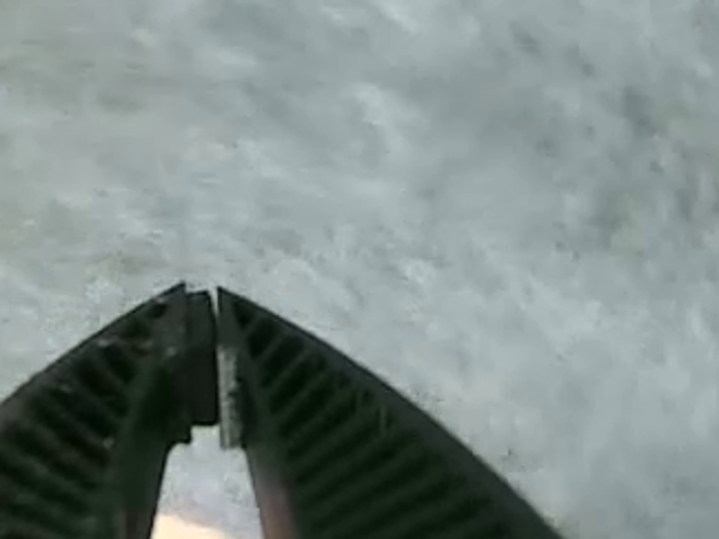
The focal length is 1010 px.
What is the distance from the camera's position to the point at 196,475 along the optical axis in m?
0.22

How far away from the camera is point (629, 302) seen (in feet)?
0.68

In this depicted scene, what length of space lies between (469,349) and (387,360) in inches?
0.66

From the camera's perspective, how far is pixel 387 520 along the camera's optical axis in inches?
3.80

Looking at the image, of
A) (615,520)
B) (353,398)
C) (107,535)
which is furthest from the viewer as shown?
(615,520)

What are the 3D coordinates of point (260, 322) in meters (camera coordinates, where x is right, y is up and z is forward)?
(-0.013, -0.007, 0.129)

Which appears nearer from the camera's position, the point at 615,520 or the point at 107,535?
the point at 107,535

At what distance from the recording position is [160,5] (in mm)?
180

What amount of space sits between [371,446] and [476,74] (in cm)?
10.1

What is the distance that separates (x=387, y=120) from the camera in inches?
7.52

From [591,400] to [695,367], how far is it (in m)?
0.02

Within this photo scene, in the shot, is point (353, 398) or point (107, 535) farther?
point (353, 398)

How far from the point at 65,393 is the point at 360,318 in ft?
0.33

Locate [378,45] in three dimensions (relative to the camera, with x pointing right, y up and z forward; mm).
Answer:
(4, 42, 185)

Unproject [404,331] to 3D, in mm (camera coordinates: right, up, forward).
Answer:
(9, -12, 207)

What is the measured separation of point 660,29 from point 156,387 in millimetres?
123

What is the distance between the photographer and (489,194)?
0.649ft

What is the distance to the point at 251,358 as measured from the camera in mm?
123

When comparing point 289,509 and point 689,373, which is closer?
point 289,509

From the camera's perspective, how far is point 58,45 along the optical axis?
181mm

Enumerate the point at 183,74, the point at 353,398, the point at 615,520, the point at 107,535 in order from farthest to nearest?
the point at 615,520
the point at 183,74
the point at 353,398
the point at 107,535

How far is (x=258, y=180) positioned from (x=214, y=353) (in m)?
0.07

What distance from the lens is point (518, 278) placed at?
0.673ft
